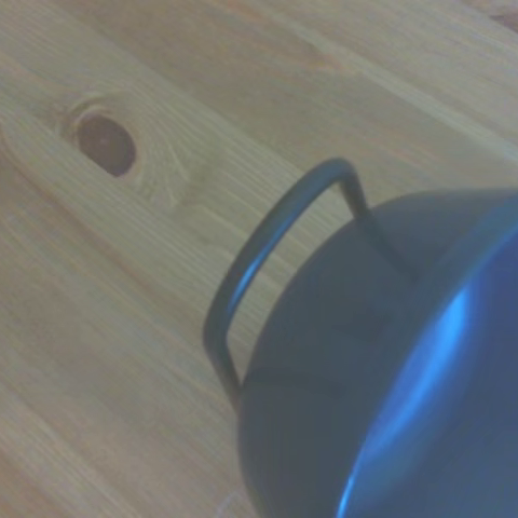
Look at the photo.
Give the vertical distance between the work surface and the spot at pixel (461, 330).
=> 25 millimetres.
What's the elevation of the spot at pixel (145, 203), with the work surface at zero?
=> 0 millimetres.
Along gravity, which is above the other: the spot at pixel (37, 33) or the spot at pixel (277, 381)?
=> The spot at pixel (277, 381).
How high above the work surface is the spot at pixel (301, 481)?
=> 112 millimetres.
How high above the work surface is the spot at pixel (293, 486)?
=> 110 millimetres.
